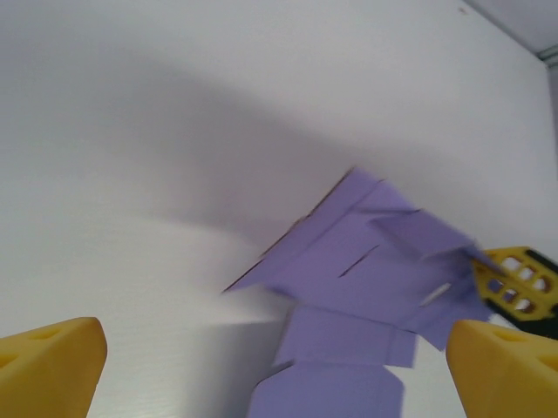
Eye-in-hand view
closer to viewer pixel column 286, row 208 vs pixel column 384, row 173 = pixel column 286, row 208
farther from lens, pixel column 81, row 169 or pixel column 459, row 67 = pixel column 459, row 67
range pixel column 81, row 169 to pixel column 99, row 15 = 0.108 m
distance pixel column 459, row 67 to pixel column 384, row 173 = 0.257 m
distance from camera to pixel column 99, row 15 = 0.229 m
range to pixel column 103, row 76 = 0.226 m
